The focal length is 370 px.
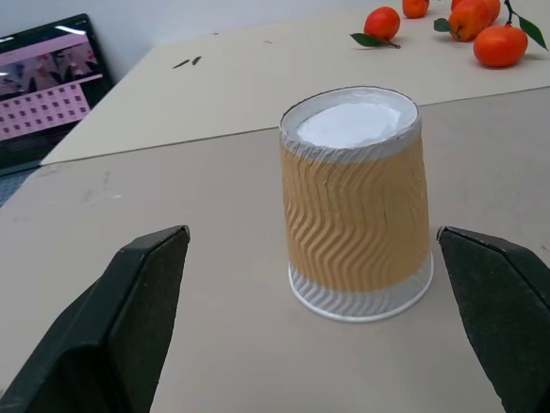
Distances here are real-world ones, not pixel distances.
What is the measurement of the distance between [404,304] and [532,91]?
244mm

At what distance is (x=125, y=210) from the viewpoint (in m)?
0.280

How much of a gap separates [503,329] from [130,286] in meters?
0.072

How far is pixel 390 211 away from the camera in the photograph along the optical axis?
142mm

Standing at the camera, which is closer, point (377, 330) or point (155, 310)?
point (155, 310)

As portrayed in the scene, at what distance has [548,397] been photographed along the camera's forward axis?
62 millimetres

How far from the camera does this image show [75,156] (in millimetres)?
378

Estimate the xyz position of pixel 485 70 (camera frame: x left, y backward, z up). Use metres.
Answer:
(-0.197, -0.347, 0.128)

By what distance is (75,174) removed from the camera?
34.5cm

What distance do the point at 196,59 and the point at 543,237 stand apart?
52.4cm

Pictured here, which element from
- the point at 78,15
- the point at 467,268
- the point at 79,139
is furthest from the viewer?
the point at 78,15

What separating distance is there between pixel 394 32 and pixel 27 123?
0.703 m

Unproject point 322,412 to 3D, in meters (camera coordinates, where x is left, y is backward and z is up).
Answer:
(-0.017, -0.135, -0.076)

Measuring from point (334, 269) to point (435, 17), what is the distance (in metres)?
0.497

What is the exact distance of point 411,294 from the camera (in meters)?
0.166

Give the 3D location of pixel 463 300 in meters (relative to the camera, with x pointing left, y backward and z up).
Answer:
(-0.046, -0.090, -0.023)

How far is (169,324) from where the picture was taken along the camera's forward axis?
8.5 centimetres

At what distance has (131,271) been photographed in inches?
2.75

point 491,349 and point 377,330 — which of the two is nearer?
point 491,349

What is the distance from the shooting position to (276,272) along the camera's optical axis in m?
0.198

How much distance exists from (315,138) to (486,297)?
7.9 cm

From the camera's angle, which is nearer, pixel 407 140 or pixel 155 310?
pixel 155 310

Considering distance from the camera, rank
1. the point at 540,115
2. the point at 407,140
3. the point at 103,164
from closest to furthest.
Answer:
1. the point at 407,140
2. the point at 540,115
3. the point at 103,164
